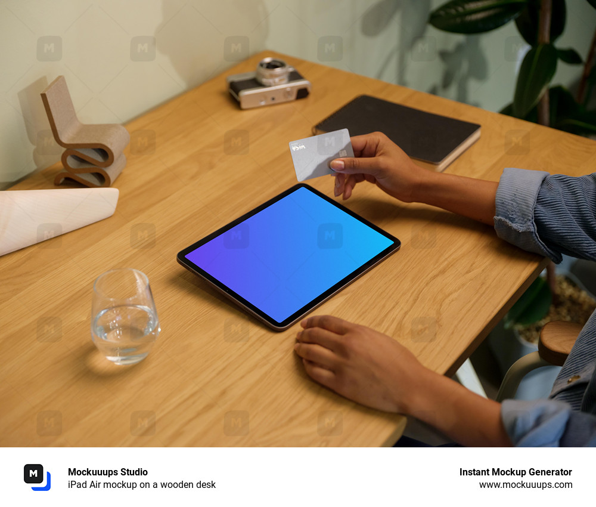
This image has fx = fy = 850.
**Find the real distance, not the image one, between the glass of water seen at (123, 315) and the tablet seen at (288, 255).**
around 227 millimetres

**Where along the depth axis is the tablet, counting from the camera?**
around 1102 millimetres

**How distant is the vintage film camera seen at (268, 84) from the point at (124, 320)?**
around 564 millimetres

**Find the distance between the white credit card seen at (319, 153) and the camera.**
around 1164 millimetres

